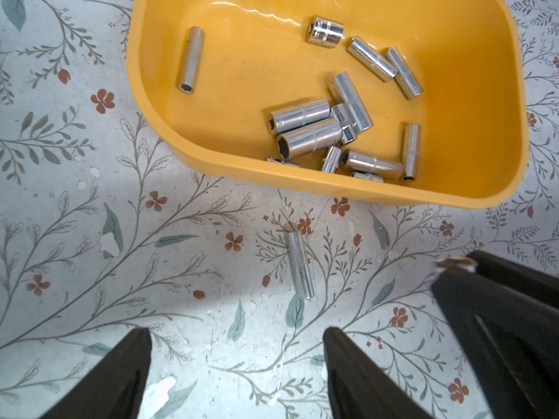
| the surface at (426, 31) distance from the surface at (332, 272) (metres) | 0.202 |
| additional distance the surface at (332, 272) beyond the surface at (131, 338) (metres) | 0.113 |
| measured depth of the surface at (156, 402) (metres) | 0.142 |
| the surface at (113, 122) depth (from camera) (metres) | 0.153 |
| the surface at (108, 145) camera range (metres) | 0.150 |
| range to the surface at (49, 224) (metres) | 0.133 |
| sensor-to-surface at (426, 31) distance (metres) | 0.215 |
